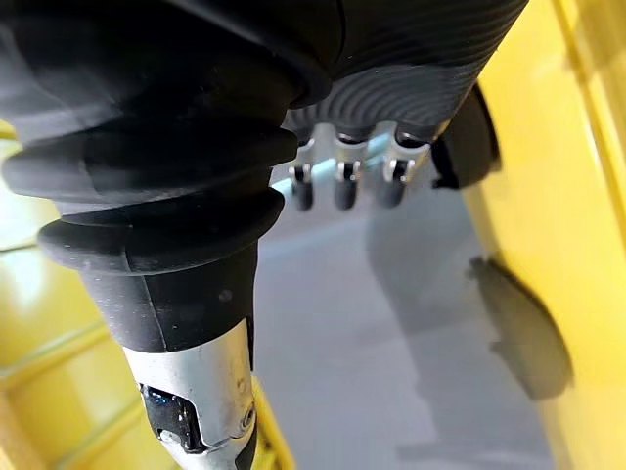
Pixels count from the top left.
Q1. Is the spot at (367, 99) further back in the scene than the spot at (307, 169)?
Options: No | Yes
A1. No

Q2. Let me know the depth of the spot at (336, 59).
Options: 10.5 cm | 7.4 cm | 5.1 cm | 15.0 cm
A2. 7.4 cm

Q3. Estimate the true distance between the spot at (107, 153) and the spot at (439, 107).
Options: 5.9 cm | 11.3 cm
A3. 11.3 cm

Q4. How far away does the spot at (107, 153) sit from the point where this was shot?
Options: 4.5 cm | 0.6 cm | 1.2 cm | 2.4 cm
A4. 4.5 cm

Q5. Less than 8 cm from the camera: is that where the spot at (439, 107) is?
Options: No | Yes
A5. No

